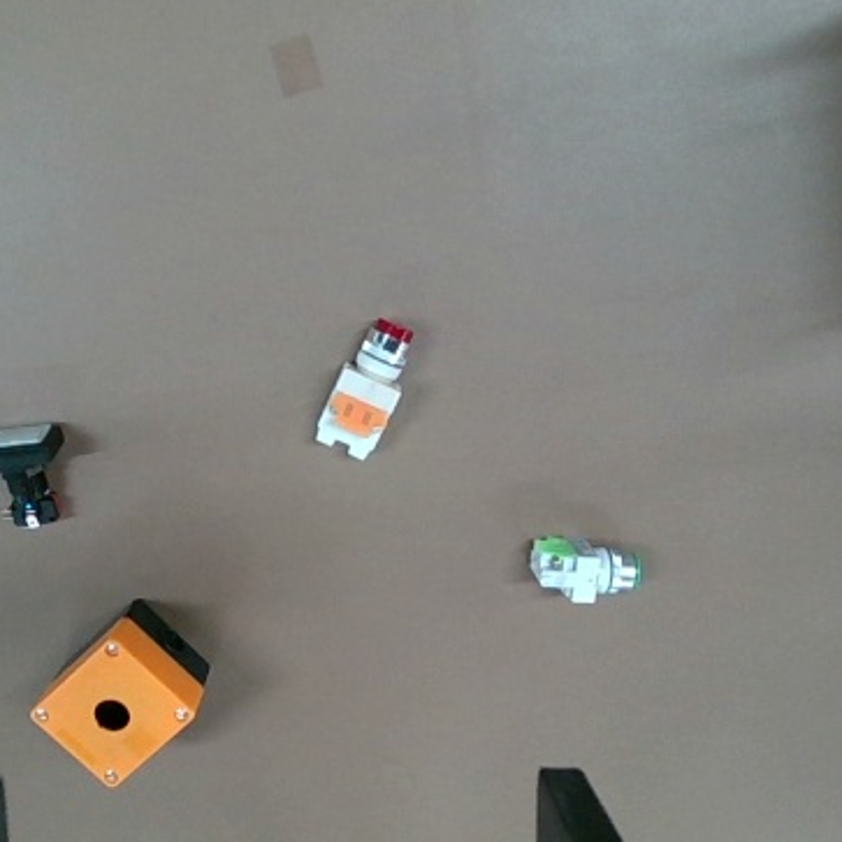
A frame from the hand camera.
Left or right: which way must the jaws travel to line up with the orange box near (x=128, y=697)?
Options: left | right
left

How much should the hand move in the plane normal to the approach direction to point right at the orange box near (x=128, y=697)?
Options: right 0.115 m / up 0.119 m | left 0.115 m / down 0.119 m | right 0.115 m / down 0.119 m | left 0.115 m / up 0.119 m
left 0.115 m / down 0.119 m

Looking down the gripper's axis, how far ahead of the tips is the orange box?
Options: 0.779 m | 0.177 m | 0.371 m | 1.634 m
0.371 m

